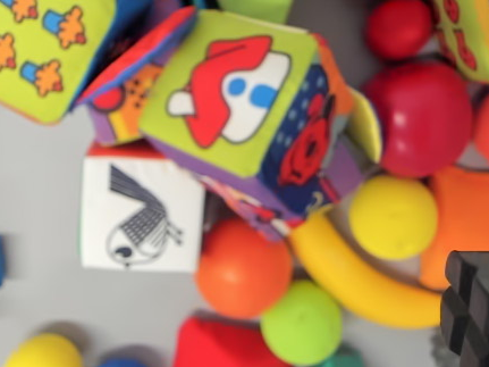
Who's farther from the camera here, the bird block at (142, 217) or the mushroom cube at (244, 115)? The bird block.
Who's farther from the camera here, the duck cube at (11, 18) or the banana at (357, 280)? The banana.
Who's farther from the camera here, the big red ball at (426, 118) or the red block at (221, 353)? The red block.
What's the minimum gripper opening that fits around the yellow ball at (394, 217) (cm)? 6.0 cm.
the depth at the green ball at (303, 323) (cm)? 41.2 cm.
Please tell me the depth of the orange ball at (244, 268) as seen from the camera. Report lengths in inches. 15.3 in.
